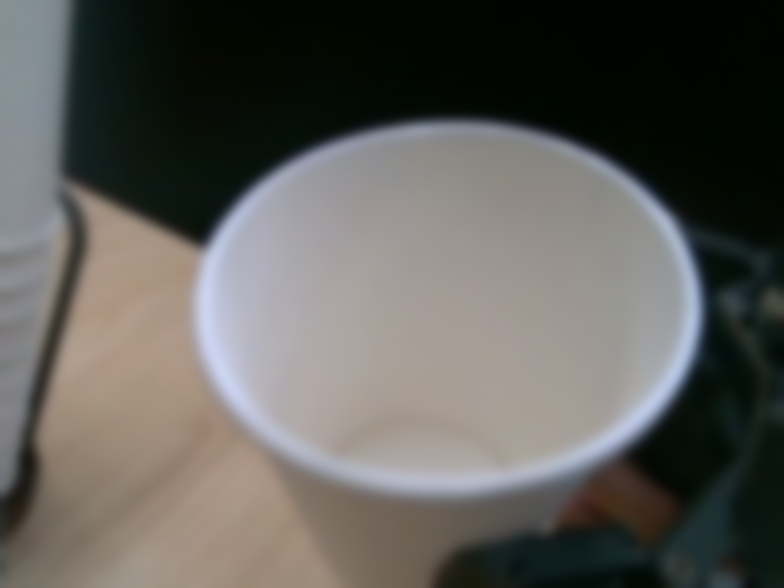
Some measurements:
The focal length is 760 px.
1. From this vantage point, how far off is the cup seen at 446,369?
7.6 inches
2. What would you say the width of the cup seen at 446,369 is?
3.5 inches
